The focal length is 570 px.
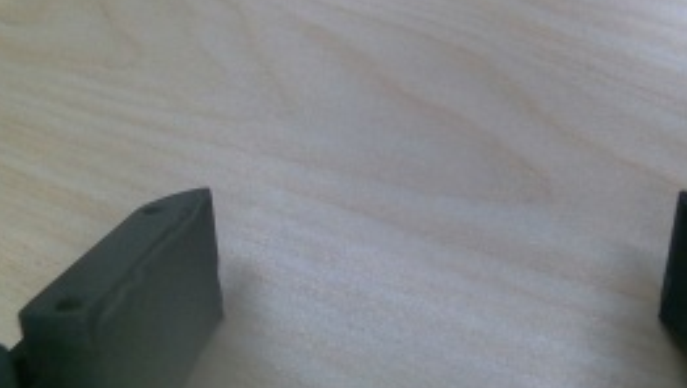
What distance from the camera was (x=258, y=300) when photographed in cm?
13.5

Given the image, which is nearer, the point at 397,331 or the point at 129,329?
the point at 129,329

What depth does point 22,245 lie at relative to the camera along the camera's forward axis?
152mm

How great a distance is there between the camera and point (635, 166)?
0.445ft

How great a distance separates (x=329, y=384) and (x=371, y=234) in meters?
0.036

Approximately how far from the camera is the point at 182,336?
88mm

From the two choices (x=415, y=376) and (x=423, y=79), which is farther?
(x=423, y=79)

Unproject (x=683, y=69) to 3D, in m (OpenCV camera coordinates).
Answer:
(0.092, -0.034, 0.146)

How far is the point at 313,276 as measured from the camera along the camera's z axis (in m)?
0.136

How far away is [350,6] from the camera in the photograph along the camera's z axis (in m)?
0.173

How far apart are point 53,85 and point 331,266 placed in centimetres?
10.4

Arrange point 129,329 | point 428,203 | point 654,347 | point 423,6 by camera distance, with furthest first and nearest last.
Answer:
1. point 423,6
2. point 428,203
3. point 654,347
4. point 129,329

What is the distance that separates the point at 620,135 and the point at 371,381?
0.285 feet

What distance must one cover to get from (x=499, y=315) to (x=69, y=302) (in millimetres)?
88

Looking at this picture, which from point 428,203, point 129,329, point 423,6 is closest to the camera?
point 129,329

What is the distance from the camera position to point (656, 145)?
13.7 centimetres

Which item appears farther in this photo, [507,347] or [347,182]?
[347,182]

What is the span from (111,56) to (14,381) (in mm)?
135

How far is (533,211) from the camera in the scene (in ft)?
0.442

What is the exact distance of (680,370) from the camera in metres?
0.099

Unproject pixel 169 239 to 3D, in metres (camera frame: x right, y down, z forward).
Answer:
(-0.025, 0.007, 0.084)

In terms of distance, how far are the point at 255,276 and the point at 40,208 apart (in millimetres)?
63

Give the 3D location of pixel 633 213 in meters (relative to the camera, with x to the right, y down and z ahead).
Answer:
(0.069, 0.005, 0.131)
